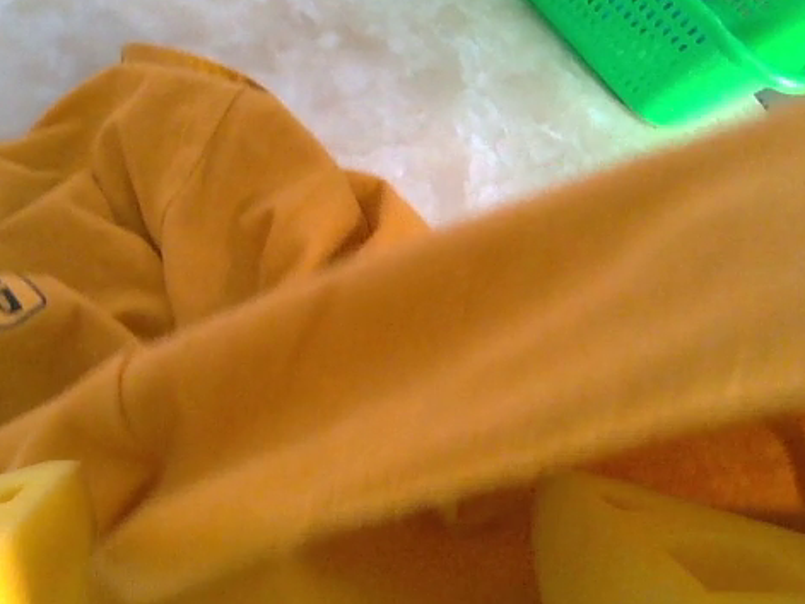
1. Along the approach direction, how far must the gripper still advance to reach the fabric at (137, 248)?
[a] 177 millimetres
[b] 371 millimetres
a
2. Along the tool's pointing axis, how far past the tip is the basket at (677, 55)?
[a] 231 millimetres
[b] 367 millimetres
b
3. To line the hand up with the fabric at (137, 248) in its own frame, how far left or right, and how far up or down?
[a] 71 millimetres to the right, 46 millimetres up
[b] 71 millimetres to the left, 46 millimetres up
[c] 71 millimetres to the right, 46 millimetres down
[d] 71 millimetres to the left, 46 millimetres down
d
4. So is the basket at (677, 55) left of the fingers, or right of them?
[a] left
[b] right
b
